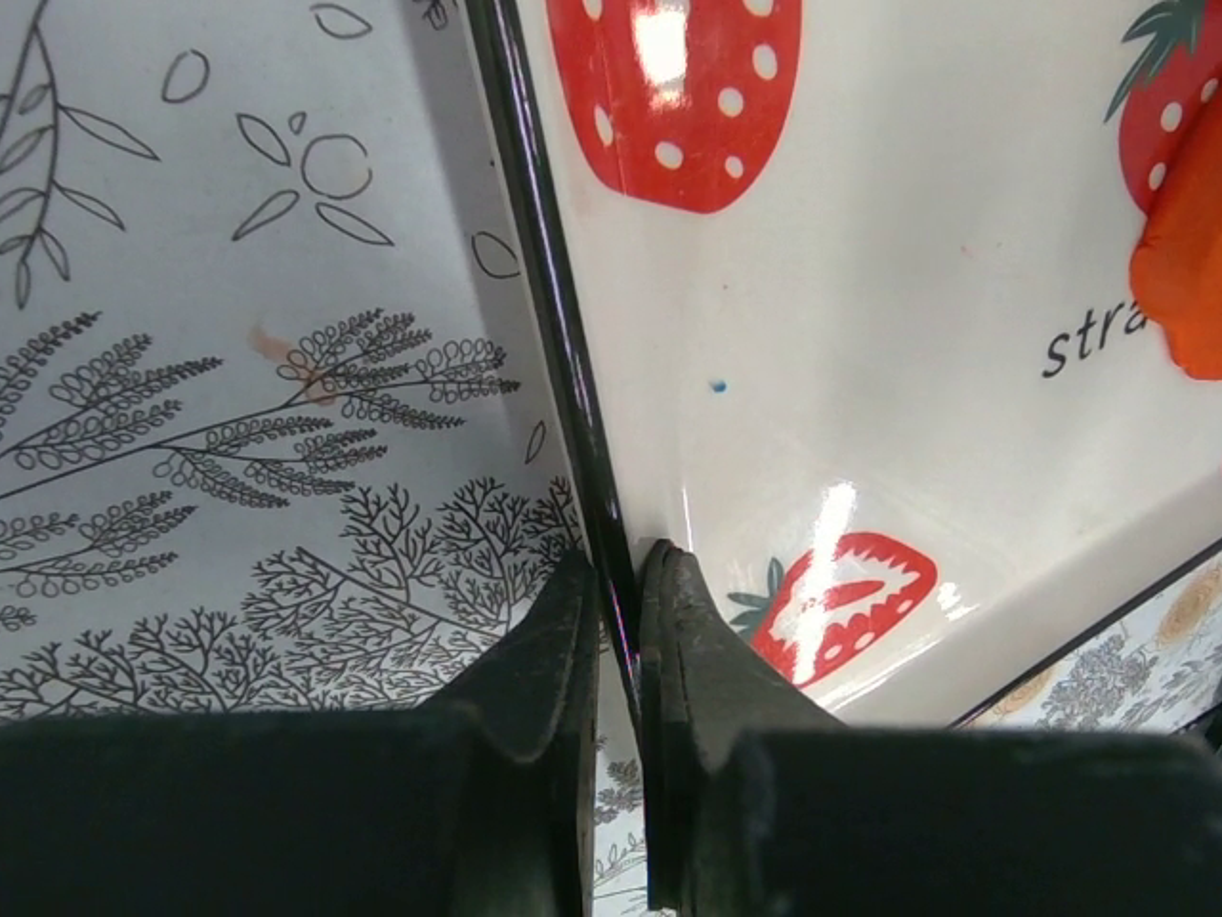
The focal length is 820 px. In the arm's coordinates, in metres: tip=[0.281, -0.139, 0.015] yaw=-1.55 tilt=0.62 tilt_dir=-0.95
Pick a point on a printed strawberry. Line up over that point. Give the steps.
Printed strawberry: pixel (676, 67)
Where the gripper would land: (614, 551)
Error right in the image ≈ 0.009 m
Error up in the image ≈ 0.082 m
Image right, in the arm's axes = (cos(yaw), sin(yaw)) = (cos(-1.55), sin(-1.55)) = (0.021, -1.000)
Image up, in the arm's axes = (-sin(yaw), cos(yaw)) = (1.000, 0.021)
Move = error right · image right + error up · image up = 0.009 · (0.021, -1.000) + 0.082 · (1.000, 0.021) = (0.082, -0.007) m
Target = tip + move = (0.281, -0.139) + (0.082, -0.007) = (0.363, -0.146) m
Length of the move = √(0.082² + (-0.007)²) = 0.082 m
Lined up already (within 0.02 m)? 0.082 ≥ 0.02, so no
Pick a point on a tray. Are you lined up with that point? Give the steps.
Tray: pixel (923, 444)
Where the gripper would land: (614, 551)
Error right in the image ≈ 0.077 m
Error up in the image ≈ 0.002 m
Image right, in the arm's axes = (cos(yaw), sin(yaw)) = (cos(-1.55), sin(-1.55)) = (0.021, -1.000)
Image up, in the arm's axes = (-sin(yaw), cos(yaw)) = (1.000, 0.021)
Move = error right · image right + error up · image up = 0.077 · (0.021, -1.000) + 0.002 · (1.000, 0.021) = (0.004, -0.077) m
Target = tip + move = (0.281, -0.139) + (0.004, -0.077) = (0.285, -0.216) m
Length of the move = √(0.004² + (-0.077)²) = 0.077 m
Lined up (within 0.02 m)? 0.077 ≥ 0.02, so no
